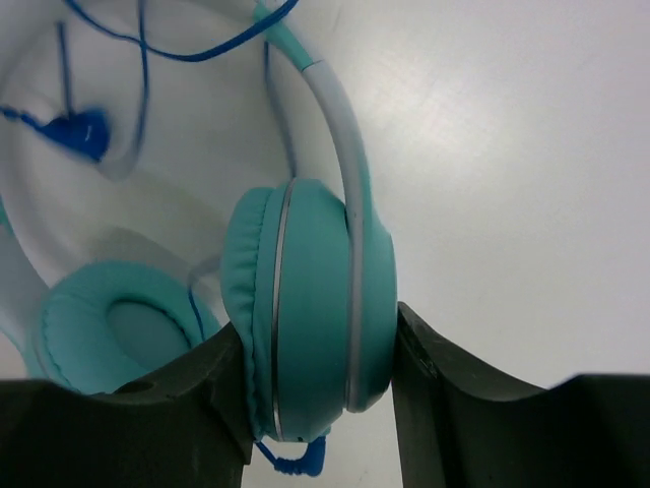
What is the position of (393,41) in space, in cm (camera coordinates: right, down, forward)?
(2.9, -9.3, 18.1)

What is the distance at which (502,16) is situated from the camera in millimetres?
178

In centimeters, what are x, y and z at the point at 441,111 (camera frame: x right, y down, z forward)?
(5.4, -6.6, 19.5)

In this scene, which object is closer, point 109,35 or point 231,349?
point 231,349

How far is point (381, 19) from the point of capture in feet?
0.579

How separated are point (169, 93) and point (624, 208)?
249mm

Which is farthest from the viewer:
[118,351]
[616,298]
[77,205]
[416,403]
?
[616,298]

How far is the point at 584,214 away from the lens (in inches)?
8.76

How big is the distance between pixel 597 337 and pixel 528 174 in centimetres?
13.1

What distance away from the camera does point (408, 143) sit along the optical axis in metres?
0.201

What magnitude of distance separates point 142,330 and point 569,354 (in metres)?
0.263

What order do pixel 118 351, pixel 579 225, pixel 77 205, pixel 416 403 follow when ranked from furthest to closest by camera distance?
pixel 579 225 > pixel 77 205 > pixel 118 351 > pixel 416 403

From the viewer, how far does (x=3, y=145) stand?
0.190 m

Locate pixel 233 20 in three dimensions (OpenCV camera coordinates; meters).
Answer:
(-0.042, -0.099, 0.173)

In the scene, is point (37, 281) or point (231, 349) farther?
point (37, 281)

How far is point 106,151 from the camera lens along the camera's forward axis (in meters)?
0.194

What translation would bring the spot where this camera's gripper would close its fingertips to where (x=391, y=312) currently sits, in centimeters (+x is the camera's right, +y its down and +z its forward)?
(2.0, -0.4, -3.0)

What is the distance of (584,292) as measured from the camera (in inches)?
9.66

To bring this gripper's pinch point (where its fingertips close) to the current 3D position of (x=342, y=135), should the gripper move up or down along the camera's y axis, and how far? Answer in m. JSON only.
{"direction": "up", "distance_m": 0.060}

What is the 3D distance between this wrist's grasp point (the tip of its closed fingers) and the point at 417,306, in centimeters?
11.1

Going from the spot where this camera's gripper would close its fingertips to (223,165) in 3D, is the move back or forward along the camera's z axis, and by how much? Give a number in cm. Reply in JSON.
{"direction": "forward", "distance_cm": 5.2}

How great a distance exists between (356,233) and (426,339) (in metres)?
0.037

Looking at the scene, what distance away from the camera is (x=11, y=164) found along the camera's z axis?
0.637ft

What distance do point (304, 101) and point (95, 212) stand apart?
0.123 metres

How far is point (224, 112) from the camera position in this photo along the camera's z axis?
0.622 ft

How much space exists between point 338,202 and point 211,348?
0.195 feet

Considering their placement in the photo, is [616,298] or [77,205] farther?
[616,298]
